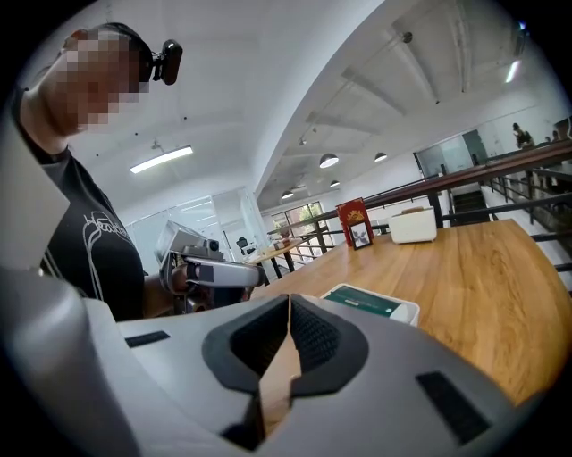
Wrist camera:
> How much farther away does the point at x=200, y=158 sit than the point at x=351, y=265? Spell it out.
Two hundred twenty-seven centimetres
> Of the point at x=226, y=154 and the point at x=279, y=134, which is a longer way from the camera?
The point at x=226, y=154
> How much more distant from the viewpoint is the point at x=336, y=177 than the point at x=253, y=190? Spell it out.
Two hundred ninety-three centimetres
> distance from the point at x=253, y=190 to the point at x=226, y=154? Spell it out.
One hundred twenty-five centimetres
